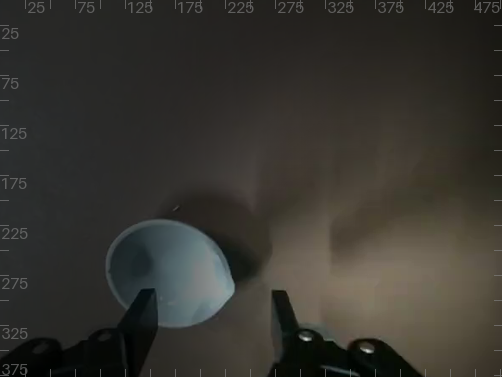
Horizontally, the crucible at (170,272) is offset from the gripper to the left.
